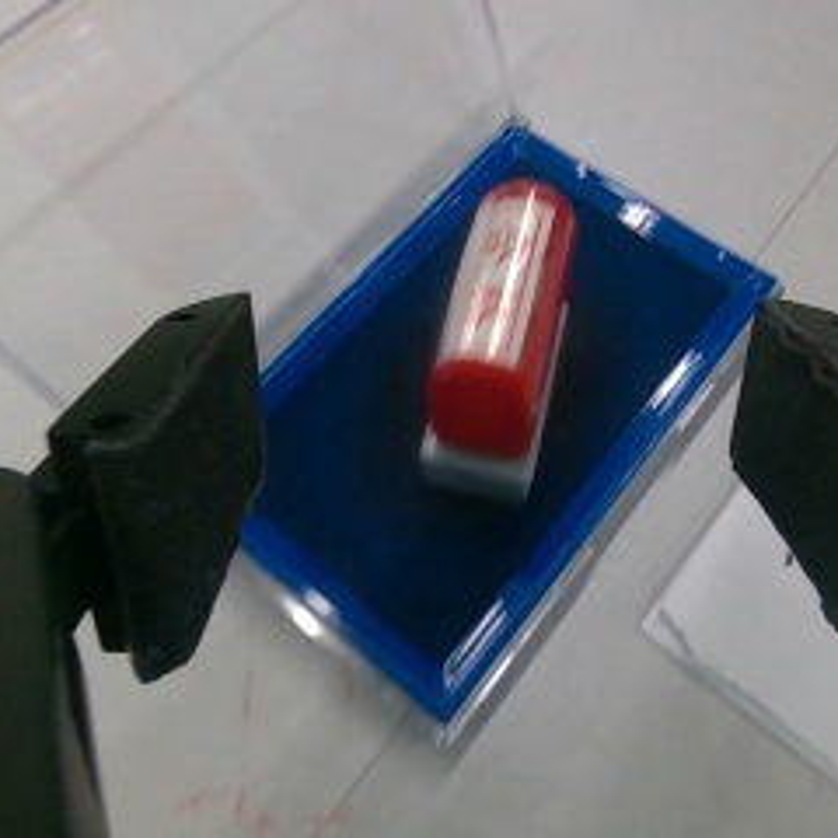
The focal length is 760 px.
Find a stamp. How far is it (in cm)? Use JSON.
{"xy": [504, 322], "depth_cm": 13.2}
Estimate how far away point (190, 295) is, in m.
0.206
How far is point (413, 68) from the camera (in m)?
0.236
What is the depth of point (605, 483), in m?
0.168
